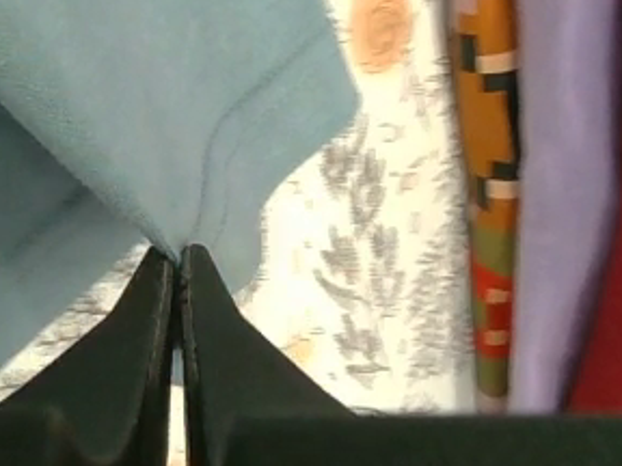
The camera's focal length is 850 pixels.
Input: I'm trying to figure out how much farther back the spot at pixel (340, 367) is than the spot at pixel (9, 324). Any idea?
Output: approx. 100 mm
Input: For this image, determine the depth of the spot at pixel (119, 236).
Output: approx. 207 mm
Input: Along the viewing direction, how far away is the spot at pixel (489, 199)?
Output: approx. 302 mm
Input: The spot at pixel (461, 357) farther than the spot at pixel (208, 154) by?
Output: approx. 145 mm
